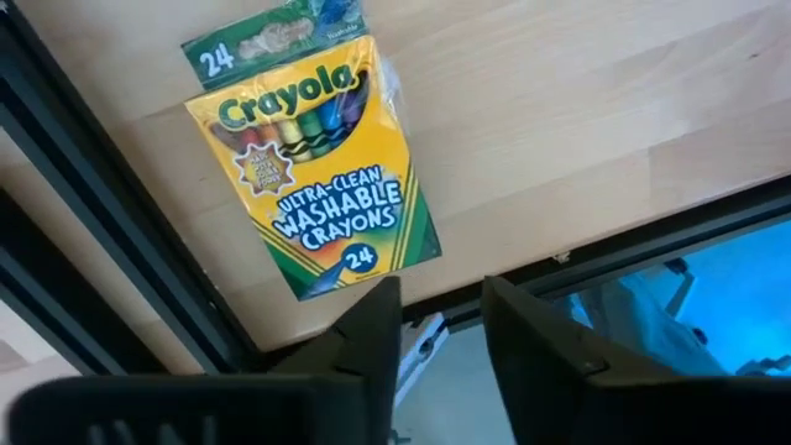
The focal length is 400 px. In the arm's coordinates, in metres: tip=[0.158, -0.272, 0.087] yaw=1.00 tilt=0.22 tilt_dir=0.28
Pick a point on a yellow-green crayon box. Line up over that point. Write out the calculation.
Yellow-green crayon box: pixel (309, 156)
Going straight down, the gripper lands at: (397, 199)
Error right in the image ~ -0.034 m
Error up in the image ~ 0.020 m
Image right, in the arm's axes = (cos(yaw), sin(yaw)) = (cos(1.00), sin(1.00)) = (0.540, 0.841)
Image up, in the arm's axes = (-sin(yaw), cos(yaw)) = (-0.841, 0.540)
Move = error right * image right + error up * image up = -0.034 * (0.540, 0.841) + 0.020 * (-0.841, 0.540) = (-0.035, -0.018) m
Target = tip + move = (0.158, -0.272) + (-0.035, -0.018) = (0.123, -0.290) m
Length of the move = sqrt((-0.035)**2 + (-0.018)**2) = 0.039 m
Already lined up (within 0.02 m)? 0.039 >= 0.02, so no
